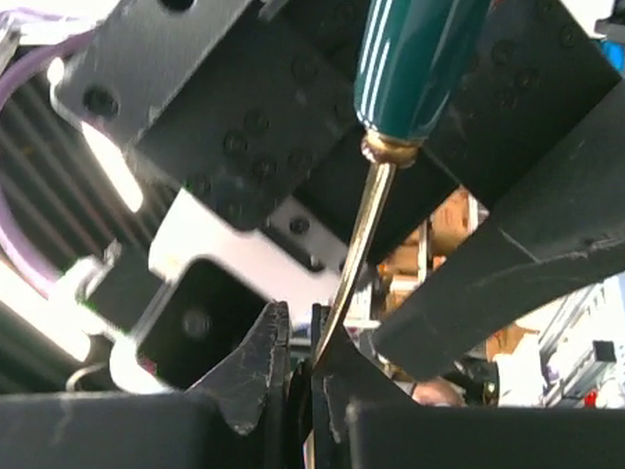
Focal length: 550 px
The surface at 421,67 appears at a camera distance of 7.2 cm.
The vector from the surface at 407,353 to the surface at 563,249 has a length of 5.6 cm.
The depth of the surface at 407,353 is 15.6 cm.
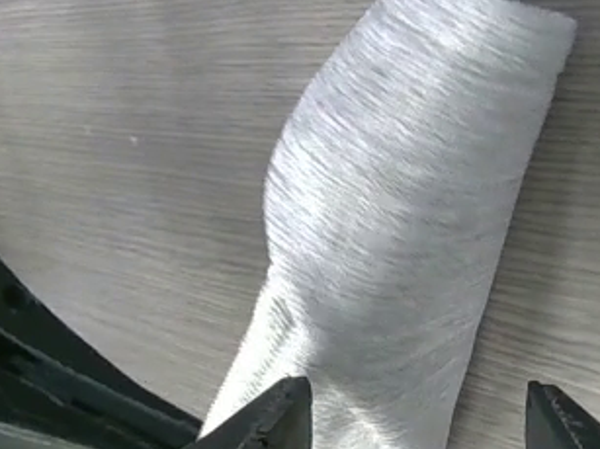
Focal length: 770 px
The surface at 100,186 appears at a camera distance of 36.3 cm.
The vector from the surface at 421,71 to the surface at 108,440 has a length of 11.7 cm.
The depth of the surface at 108,440 is 19.2 cm.
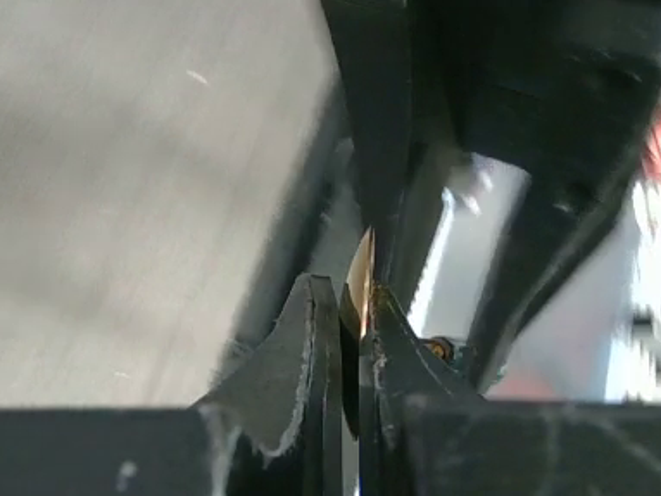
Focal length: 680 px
The surface at 175,133 appears at a camera distance of 43.4 cm.
The vector from the surface at 560,279 to the surface at 195,254 has a length of 28.9 cm.
The depth of the surface at 368,135 is 17.4 cm.
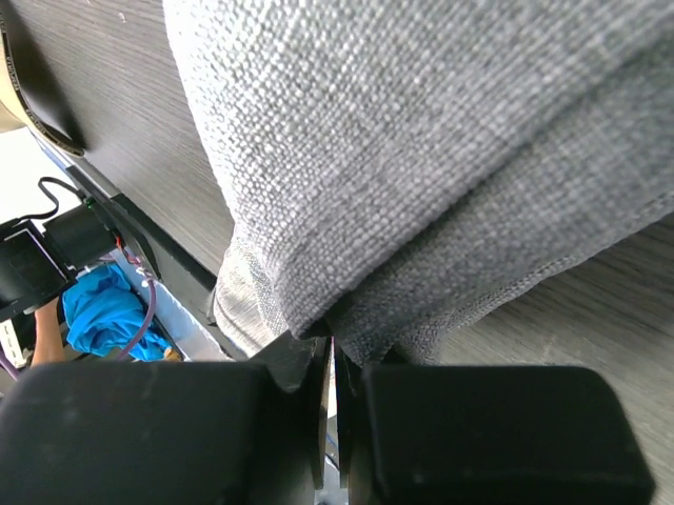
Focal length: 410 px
The surface at 299,34 appears at a camera distance of 7.2 cm.
The vector from the surface at 76,115 to the surface at 92,43 has a length of 15.4 cm.
The depth of the surface at 341,47 is 6.8 cm.
